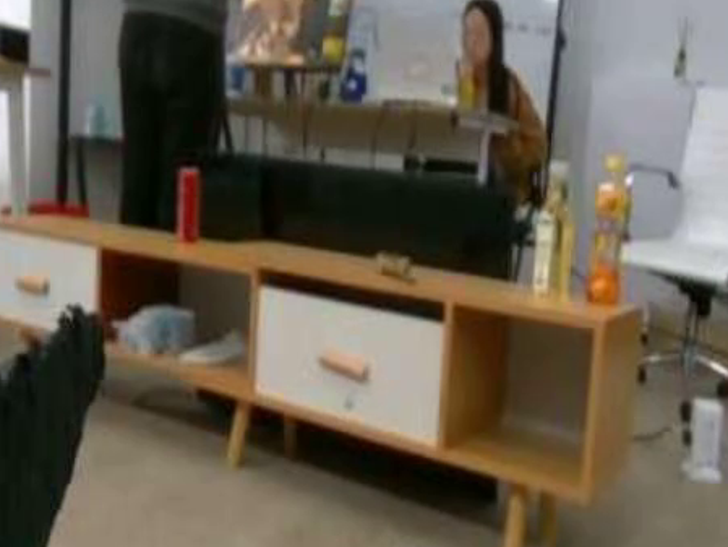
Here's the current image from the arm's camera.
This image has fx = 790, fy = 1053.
sensor-to-spot at 135,465 distance (centimeters) = 180
distance camera to the spot at 80,145 (centimeters) = 409
lens-to-spot at 496,278 distance (centimeters) = 173
depth order the spot at 555,463 vs the spot at 675,500 - farther = spot at 675,500
the spot at 432,99 depth from viewpoint (centimeters) = 295
the spot at 399,75 camera distance (centimeters) = 299
